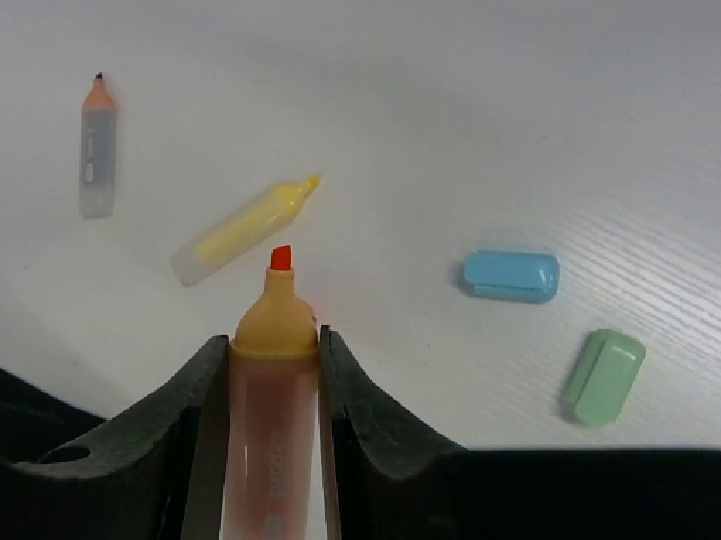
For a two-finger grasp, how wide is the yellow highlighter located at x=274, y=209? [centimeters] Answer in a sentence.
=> A gripper closing on the yellow highlighter located at x=274, y=209 needs an opening of about 2.2 cm.
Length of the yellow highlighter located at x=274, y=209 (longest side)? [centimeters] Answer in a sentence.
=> The longest side of the yellow highlighter located at x=274, y=209 is approximately 10.6 cm.
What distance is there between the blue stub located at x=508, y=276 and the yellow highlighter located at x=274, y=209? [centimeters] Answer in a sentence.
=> Measured point to point, the blue stub located at x=508, y=276 and the yellow highlighter located at x=274, y=209 are 13.3 cm apart.
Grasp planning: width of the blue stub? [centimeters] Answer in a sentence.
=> The blue stub is roughly 2.4 cm across.
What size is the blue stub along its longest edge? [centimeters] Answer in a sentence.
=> End to end, the blue stub spans about 4.5 cm.
